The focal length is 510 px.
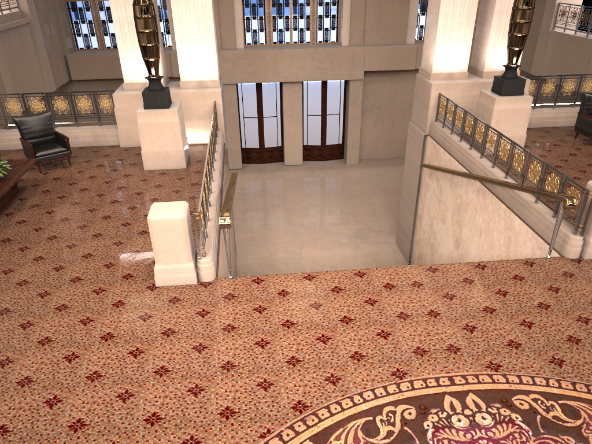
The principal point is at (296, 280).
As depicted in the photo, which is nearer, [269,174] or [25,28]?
[25,28]

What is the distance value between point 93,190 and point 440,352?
5.87 meters

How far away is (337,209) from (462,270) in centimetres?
880

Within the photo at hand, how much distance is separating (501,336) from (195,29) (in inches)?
294

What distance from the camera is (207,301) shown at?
5.26 meters

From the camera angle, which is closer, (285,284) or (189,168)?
(285,284)

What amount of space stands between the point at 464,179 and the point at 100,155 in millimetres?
6428

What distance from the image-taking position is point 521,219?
22.3ft

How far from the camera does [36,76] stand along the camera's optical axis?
13065 millimetres

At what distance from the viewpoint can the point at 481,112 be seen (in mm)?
9088

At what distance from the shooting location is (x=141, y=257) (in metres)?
6.06

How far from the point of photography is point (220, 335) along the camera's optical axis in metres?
4.79

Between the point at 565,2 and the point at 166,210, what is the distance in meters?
13.9

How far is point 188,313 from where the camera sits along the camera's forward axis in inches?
200

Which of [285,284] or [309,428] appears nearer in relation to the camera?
[309,428]

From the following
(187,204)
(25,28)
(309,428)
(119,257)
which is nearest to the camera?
(309,428)

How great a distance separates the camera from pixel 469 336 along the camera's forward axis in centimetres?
472

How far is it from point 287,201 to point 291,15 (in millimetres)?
5846

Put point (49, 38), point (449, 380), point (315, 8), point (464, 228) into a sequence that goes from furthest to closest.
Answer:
1. point (315, 8)
2. point (49, 38)
3. point (464, 228)
4. point (449, 380)

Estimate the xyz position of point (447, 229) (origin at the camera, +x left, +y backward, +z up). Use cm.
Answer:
(-278, -938, 93)

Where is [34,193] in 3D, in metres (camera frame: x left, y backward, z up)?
(3.98, -7.76, 1.32)

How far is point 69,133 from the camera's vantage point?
9570 millimetres

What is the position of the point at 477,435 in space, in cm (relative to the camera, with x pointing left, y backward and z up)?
(-134, -376, -114)
